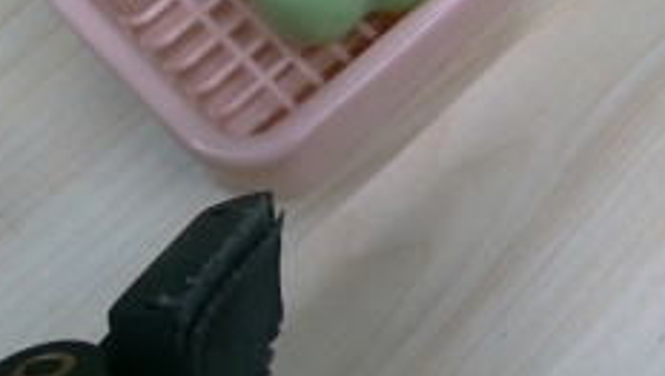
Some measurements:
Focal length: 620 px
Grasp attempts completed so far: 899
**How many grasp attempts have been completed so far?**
899 grasp attempts

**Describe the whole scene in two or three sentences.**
A pink plastic container with a grid-like bottom sits at the top of the view, with part of a smooth green object inside it. A black gripper finger with a worn, ragged edge reaches in from the lower left. Both are seen over a pale surface with a wood grain pattern.

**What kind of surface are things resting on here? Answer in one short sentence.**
They are on a pale surface with a wood grain look.

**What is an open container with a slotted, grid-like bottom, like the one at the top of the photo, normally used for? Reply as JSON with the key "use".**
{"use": "holding items while letting water drain or air pass through"}

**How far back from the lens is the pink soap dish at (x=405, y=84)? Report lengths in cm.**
approximately 16.9 centimeters

